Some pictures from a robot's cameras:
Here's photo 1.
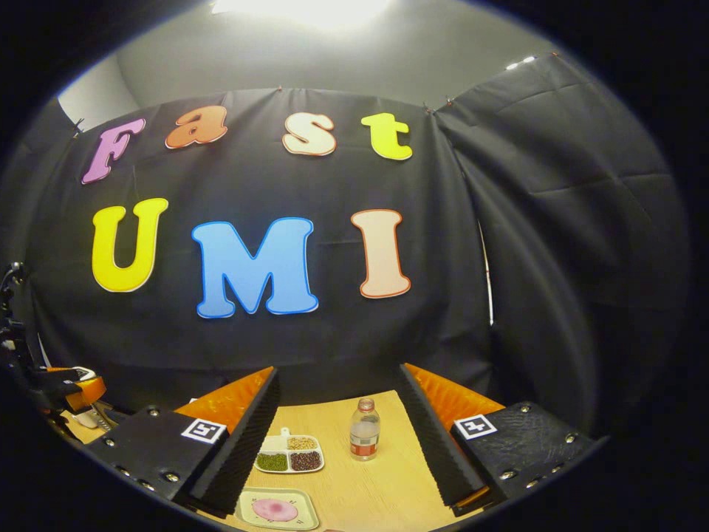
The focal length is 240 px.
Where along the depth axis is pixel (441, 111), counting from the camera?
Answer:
0.810 m.
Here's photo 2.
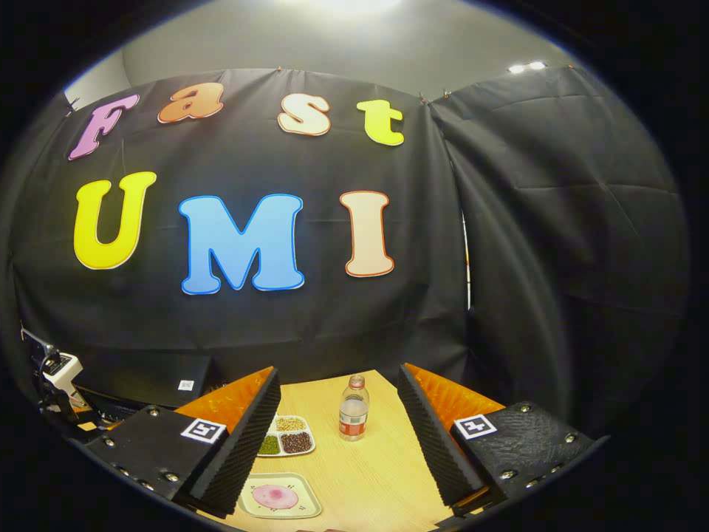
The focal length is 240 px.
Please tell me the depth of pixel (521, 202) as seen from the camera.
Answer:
0.606 m.
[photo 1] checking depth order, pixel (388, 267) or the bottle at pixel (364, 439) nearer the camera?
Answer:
The bottle at pixel (364, 439).
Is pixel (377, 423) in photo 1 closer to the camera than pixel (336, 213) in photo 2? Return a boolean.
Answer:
True
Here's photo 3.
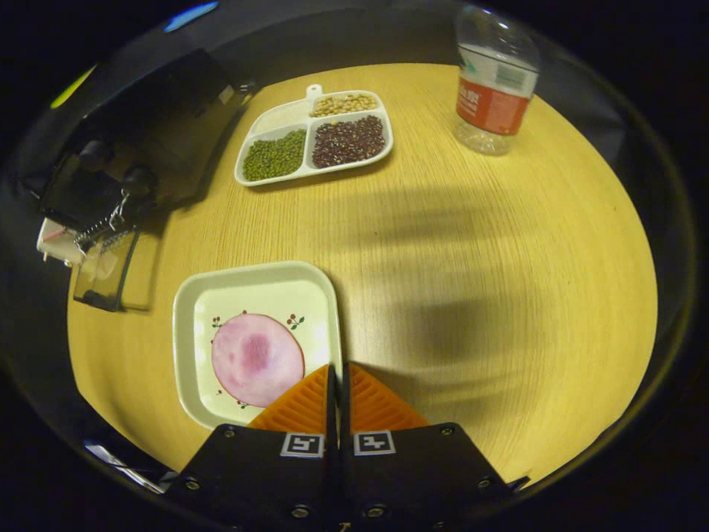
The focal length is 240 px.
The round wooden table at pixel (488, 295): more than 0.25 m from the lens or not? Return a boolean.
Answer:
False
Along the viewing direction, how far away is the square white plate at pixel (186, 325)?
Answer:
0.164 m.
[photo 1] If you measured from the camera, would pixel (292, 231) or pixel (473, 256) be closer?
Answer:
Pixel (292, 231).
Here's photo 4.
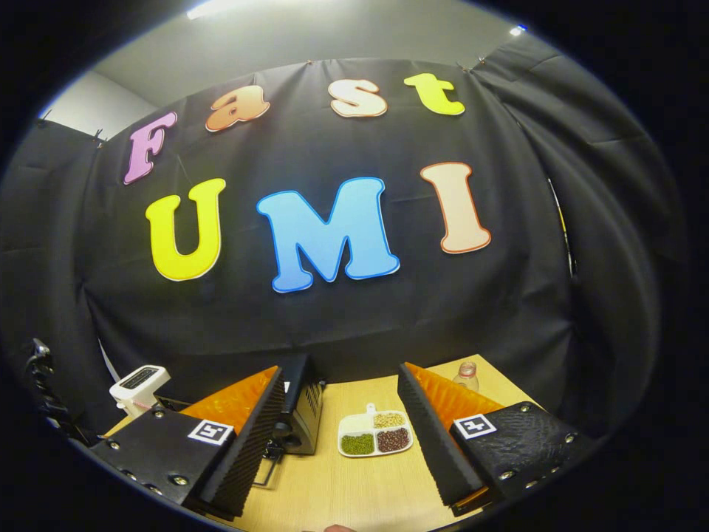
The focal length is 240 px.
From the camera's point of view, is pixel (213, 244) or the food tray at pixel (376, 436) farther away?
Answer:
Pixel (213, 244).
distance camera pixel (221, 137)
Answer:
0.516 m.
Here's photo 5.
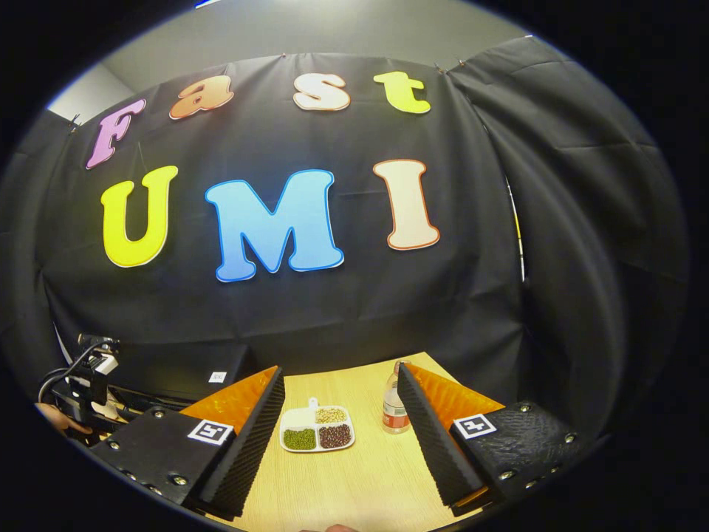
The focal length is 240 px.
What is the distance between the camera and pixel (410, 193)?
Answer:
0.612 m.
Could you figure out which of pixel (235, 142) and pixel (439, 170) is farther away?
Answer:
Pixel (439, 170).
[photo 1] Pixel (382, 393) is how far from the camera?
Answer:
0.671 m.
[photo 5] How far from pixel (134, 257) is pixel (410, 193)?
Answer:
0.808 m.
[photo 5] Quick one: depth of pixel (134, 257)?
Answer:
0.435 m.
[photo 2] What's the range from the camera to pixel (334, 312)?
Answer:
0.670 m.
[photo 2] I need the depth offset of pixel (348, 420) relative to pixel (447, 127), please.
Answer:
-0.401 m.
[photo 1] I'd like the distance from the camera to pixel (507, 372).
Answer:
0.625 m.
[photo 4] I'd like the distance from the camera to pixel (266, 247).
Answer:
0.566 m.
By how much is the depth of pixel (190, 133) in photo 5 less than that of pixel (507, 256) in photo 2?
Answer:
0.222 m.
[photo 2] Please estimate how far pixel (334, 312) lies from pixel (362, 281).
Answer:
0.133 m.
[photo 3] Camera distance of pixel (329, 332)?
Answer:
0.147 m.
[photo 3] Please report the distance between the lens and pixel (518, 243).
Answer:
0.144 m.
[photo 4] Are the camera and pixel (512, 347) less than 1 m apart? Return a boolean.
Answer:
True
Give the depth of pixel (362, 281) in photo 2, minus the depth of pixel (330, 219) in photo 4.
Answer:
0.132 m.
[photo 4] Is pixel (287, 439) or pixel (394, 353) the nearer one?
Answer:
Pixel (287, 439).
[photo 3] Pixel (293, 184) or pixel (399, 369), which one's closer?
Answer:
Pixel (399, 369).
